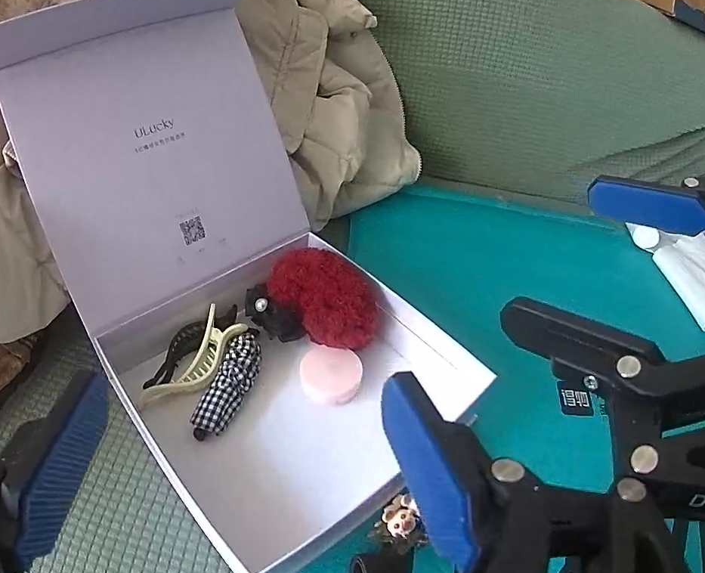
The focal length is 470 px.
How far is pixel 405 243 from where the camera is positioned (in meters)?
0.532

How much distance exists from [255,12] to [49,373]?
43.9 centimetres

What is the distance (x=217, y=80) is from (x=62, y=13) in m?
0.151

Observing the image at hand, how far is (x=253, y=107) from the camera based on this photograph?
0.386 m

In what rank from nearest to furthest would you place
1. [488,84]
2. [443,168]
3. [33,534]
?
[33,534]
[488,84]
[443,168]

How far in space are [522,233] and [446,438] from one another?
53.4 centimetres

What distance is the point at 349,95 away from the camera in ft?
1.643

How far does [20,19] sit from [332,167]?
33.3cm

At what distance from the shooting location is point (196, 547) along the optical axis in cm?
27.5

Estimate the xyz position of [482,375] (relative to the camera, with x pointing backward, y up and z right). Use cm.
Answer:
(-34.4, -6.8, 10.2)

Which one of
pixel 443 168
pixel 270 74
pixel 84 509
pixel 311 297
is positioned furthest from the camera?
pixel 443 168

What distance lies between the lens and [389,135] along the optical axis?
0.569m

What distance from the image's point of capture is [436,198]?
0.609 m

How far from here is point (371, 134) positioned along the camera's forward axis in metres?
0.549

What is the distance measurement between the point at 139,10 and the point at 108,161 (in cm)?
12.5

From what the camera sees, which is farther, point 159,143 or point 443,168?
point 443,168

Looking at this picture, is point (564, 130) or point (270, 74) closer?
point (270, 74)

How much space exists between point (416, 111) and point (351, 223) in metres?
0.206

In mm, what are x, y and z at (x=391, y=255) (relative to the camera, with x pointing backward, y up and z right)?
(-514, 33, 43)

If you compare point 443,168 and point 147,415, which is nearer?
point 147,415

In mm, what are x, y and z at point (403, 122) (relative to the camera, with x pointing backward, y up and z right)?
(-599, 216, 76)

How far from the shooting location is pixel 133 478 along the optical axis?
301 millimetres

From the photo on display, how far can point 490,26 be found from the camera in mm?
523
